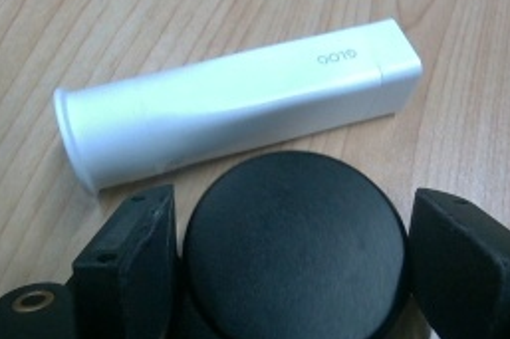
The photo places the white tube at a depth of 10 cm.
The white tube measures 2 cm across.
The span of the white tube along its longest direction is 9 cm.
